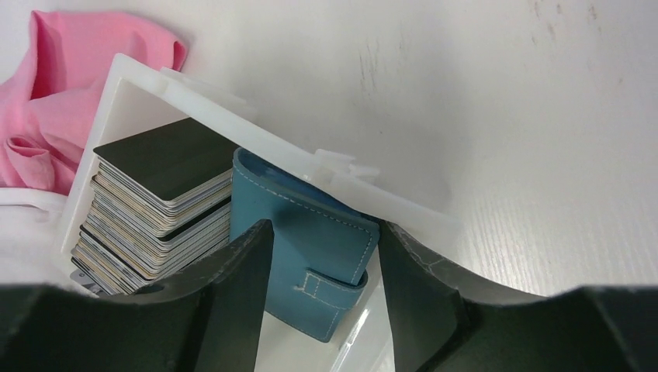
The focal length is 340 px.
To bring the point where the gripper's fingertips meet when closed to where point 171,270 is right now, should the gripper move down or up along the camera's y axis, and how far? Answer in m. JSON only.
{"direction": "down", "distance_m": 0.024}

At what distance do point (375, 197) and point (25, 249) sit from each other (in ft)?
0.890

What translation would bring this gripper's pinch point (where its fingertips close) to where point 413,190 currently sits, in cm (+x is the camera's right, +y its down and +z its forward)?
(5.1, -1.5, 4.2)

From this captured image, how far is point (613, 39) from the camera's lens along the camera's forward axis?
0.158m

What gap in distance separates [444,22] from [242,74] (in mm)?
131

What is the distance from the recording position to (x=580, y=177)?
0.165 meters

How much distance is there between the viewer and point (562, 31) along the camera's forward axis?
16.5cm

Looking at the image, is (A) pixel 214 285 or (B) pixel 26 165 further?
(B) pixel 26 165

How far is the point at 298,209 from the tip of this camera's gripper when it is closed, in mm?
13

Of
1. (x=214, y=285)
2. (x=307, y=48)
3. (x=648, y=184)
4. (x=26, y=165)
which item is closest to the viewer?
(x=214, y=285)

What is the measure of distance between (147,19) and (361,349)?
0.273 metres

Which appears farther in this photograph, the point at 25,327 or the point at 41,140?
the point at 41,140

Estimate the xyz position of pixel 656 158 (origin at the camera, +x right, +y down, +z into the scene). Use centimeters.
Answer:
(15.3, -1.3, 15.4)

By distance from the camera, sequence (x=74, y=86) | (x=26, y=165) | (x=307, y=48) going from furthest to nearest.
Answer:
(x=74, y=86), (x=26, y=165), (x=307, y=48)

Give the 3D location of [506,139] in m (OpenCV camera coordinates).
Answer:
(0.094, -0.025, 0.175)

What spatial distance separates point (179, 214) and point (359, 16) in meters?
0.151

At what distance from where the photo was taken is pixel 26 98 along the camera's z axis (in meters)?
0.264

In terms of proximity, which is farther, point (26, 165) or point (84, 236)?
point (26, 165)

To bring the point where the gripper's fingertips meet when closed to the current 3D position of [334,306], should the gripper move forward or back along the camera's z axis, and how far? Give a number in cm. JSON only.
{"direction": "forward", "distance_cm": 2.1}

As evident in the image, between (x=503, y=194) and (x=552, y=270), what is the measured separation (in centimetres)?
4.5

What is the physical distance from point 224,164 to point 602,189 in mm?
189

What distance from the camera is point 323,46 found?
0.682 ft

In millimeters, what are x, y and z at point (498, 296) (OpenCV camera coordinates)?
(34, 22, 66)

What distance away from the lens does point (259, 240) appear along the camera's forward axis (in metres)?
0.117

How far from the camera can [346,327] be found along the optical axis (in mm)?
208

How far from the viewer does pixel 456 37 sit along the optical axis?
0.182 metres

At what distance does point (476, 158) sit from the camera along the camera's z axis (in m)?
0.180
